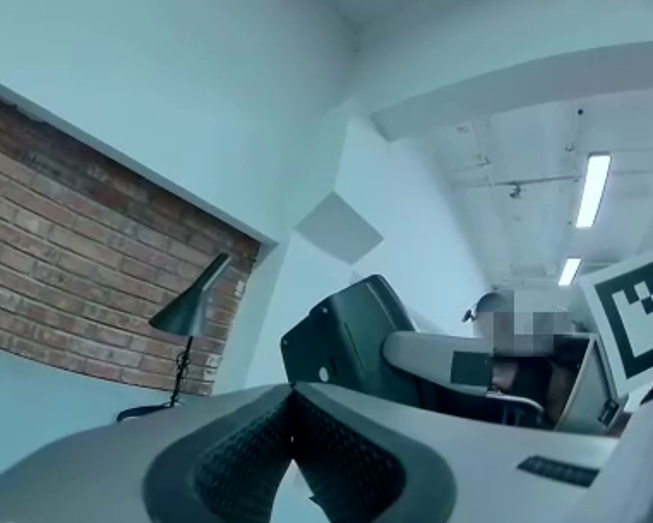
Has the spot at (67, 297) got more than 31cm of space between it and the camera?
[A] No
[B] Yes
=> [B]
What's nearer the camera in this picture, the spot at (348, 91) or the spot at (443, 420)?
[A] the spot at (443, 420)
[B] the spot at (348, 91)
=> [A]
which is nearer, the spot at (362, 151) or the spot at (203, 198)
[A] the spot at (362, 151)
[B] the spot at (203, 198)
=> [B]
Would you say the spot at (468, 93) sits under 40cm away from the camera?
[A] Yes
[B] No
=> [B]
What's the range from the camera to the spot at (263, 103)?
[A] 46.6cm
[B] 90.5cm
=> [B]
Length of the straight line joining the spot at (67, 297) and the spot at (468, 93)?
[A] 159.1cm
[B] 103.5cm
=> [A]
